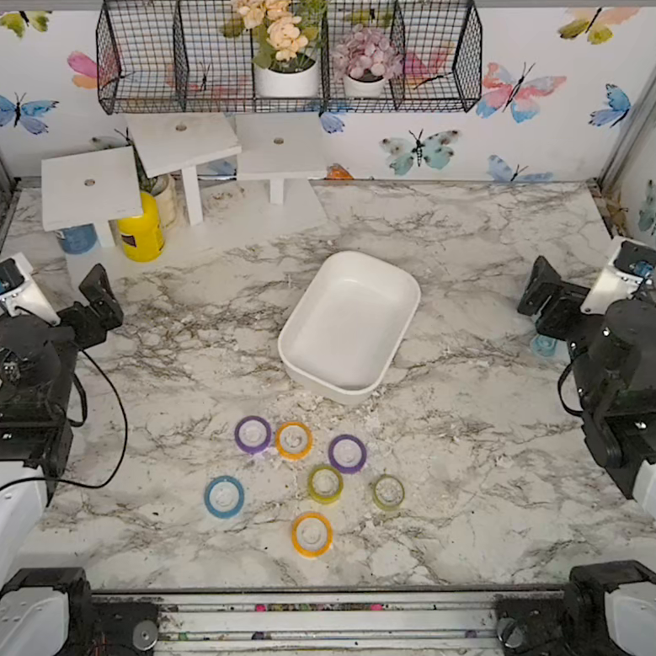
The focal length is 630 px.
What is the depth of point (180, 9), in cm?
95.4
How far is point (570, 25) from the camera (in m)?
1.023
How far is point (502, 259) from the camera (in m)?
1.124
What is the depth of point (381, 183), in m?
1.268
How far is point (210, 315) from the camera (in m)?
1.050
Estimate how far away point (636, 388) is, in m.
0.601
